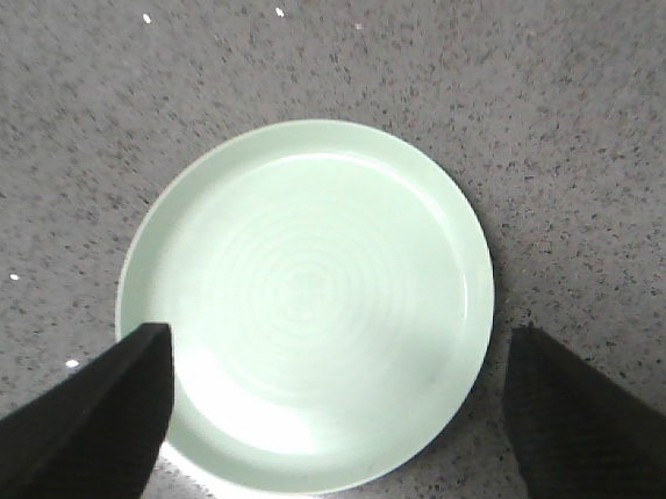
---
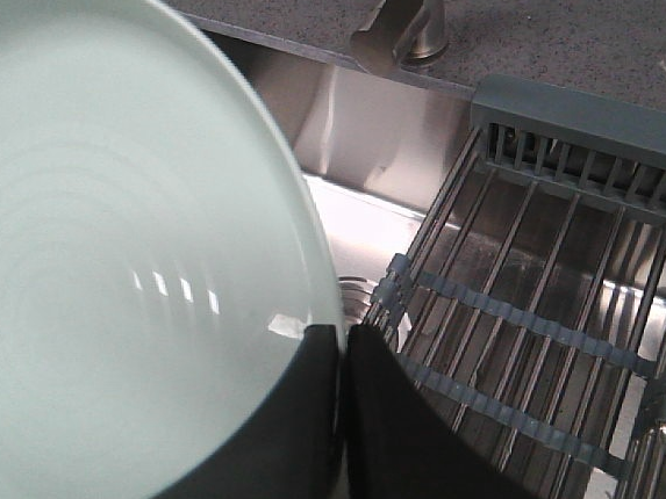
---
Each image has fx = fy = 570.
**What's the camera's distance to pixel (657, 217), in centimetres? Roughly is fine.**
42

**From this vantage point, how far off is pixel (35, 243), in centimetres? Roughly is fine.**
16

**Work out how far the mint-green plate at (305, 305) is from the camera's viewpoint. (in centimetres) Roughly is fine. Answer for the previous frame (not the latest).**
30

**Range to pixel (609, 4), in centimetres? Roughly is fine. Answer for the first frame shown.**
33

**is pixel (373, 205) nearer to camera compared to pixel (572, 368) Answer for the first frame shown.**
No

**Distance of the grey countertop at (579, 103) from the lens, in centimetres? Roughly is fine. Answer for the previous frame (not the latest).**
31

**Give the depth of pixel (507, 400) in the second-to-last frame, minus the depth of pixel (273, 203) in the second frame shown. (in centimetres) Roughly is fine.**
-2

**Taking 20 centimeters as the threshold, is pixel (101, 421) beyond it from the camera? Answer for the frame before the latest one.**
No

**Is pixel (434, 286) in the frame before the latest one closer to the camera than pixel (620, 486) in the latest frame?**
Yes

